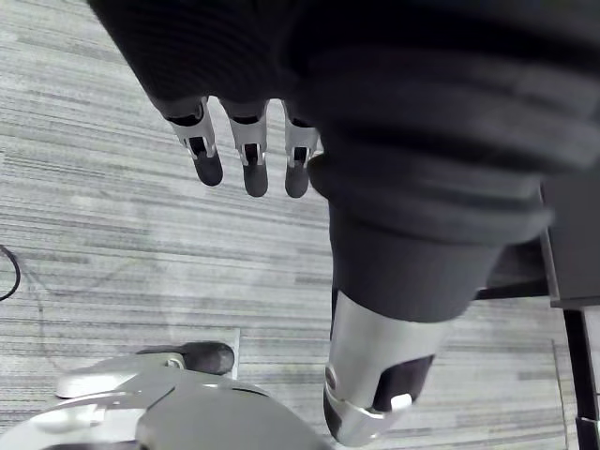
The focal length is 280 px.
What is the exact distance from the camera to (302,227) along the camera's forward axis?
696 millimetres

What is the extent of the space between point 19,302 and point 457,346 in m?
0.957

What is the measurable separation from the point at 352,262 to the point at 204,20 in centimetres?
6.2

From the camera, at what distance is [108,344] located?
51.7 centimetres

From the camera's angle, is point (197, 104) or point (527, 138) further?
point (197, 104)

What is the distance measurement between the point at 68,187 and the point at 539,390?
1.286 metres

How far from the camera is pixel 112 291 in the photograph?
21.15 inches

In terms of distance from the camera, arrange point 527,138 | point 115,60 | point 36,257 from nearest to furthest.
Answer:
point 527,138 < point 36,257 < point 115,60

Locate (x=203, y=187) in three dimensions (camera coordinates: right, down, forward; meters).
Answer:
(-0.236, -0.104, 0.638)

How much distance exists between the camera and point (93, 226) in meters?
0.552

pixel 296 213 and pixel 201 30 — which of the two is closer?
pixel 201 30

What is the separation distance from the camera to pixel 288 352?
61.4cm

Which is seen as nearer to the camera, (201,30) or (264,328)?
(201,30)

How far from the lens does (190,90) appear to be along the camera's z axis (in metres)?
0.082

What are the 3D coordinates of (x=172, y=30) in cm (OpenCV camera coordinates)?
(-3.1, -4.5, 6.3)

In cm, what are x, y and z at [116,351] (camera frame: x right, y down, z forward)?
(-35.0, 21.5, 51.8)

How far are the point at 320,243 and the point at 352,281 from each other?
24.92 inches

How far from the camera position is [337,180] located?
6.2 cm

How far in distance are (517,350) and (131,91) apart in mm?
1208

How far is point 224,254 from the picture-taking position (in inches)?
24.33

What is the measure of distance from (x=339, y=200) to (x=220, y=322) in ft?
1.919

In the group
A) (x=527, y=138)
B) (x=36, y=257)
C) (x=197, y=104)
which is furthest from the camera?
(x=36, y=257)

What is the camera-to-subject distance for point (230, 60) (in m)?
0.069
